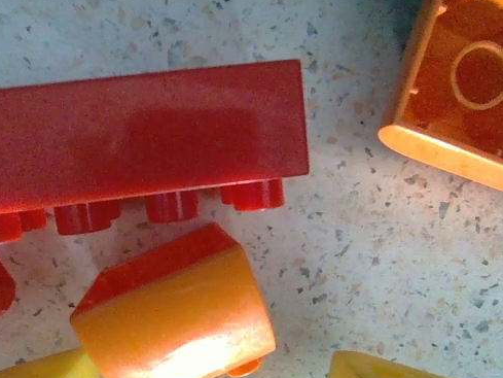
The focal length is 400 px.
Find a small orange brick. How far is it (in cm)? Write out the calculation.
Position in the image: (174, 317)
Edges: (91, 360), (257, 285)
Apparent size = √((257 − 91)² + (360 − 285)²) = 182 px
True size ≈ 3.5 cm
Depth = focal length × true size ÷ apparent size = 400 × 3.5 ÷ 182 = 7.7 cm
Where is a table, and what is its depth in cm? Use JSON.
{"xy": [372, 235], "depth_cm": 10.3}
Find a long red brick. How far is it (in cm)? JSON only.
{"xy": [100, 137], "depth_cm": 6.2}
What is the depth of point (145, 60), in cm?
9.2
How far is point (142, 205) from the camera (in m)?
0.10
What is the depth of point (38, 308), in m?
0.10
